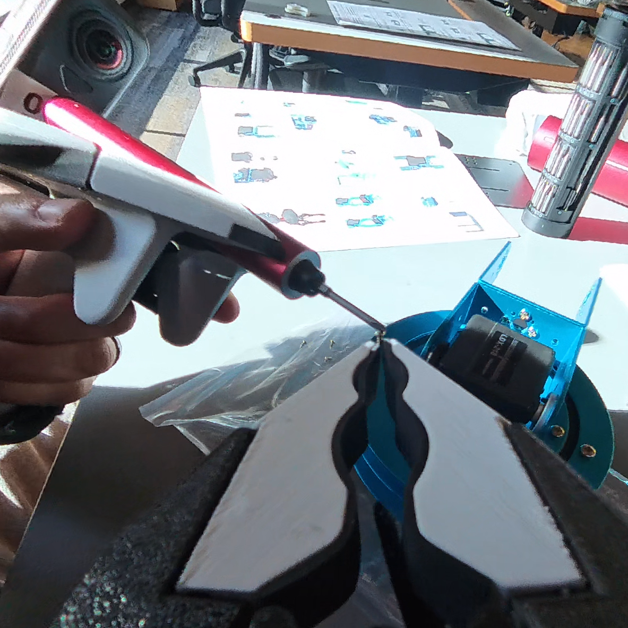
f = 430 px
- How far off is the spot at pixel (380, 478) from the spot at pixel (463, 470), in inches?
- Approximately 3.6 inches.
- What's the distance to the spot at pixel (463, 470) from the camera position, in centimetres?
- Approximately 7.6 centimetres.
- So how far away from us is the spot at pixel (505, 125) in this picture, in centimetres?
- 67.8 centimetres, roughly.
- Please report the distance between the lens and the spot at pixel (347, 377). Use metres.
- About 0.111 metres from the camera.
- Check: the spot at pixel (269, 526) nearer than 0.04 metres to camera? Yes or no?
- No.
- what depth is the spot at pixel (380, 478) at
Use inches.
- That's 6.3 inches.
